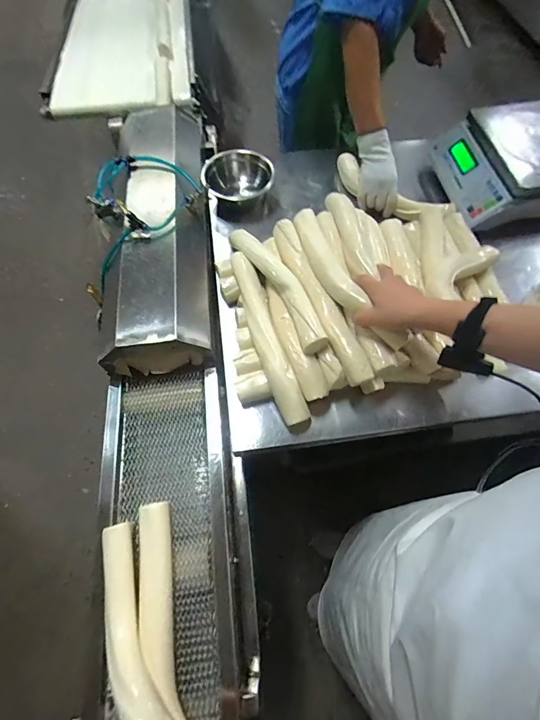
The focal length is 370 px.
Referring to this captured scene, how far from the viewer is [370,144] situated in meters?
0.803

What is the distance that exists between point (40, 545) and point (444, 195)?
171.1 centimetres

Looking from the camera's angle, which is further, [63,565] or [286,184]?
[63,565]

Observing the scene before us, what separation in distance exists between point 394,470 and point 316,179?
1.002 meters

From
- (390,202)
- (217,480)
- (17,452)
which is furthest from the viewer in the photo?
(17,452)

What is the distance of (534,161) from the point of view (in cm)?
79.0

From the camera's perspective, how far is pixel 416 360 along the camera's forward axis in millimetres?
632

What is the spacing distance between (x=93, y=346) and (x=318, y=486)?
115.8 centimetres

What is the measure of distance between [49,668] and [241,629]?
3.445 feet

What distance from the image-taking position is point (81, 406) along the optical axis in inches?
62.87

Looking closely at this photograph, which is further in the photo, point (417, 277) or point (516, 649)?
point (417, 277)

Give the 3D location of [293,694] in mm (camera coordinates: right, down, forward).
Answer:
(71, 988, 1078)

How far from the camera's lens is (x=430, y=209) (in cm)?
82.1

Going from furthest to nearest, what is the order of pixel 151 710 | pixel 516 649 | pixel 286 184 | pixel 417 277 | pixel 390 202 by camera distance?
pixel 286 184
pixel 390 202
pixel 417 277
pixel 151 710
pixel 516 649

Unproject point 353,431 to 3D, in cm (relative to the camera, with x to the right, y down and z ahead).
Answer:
(14.7, 12.7, 64.7)

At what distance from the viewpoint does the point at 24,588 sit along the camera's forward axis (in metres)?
1.256

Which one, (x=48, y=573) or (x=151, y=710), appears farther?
(x=48, y=573)

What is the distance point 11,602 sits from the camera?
123.6 centimetres

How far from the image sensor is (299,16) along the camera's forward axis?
907 millimetres

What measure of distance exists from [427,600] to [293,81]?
1.301 meters

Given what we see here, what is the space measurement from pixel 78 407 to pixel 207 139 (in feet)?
3.912

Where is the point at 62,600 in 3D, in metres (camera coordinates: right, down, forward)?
(-0.724, 0.842, 1.276)

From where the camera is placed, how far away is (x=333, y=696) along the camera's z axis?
108.8 centimetres
